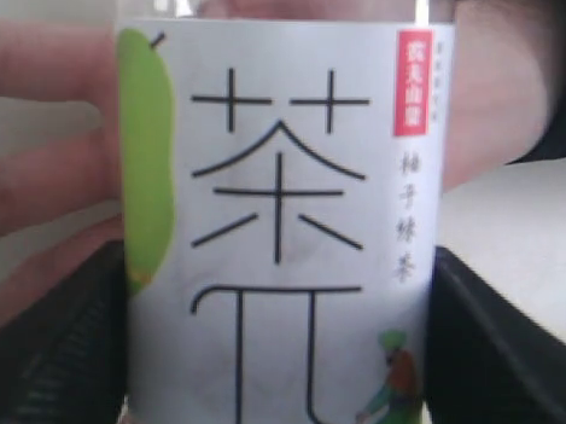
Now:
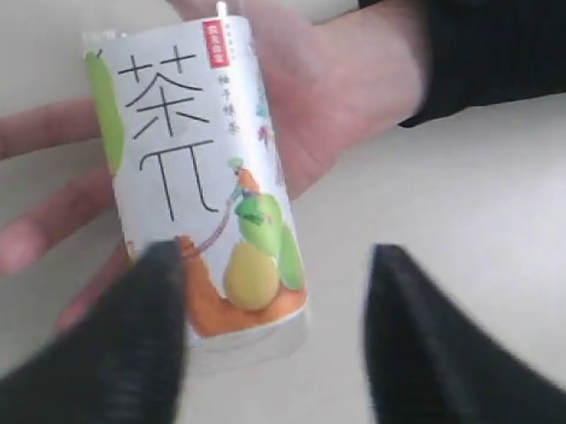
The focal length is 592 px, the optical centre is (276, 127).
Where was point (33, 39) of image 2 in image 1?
out of view
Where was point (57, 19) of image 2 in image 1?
out of view
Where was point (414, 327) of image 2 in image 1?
on the gripper
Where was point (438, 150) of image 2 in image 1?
[516, 195]
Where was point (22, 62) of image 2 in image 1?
out of view
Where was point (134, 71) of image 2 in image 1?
moved
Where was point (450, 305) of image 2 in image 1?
on the gripper
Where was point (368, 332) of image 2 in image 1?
on the gripper
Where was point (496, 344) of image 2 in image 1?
on the gripper
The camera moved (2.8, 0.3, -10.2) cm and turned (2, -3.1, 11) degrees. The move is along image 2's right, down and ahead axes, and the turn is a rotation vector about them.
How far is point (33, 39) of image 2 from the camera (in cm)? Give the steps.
In image 1: out of view, so can't triangulate
Estimated depth ≈ 30.1 cm
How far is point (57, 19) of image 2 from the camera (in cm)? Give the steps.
In image 1: out of view, so can't triangulate
Estimated depth ≈ 30.7 cm
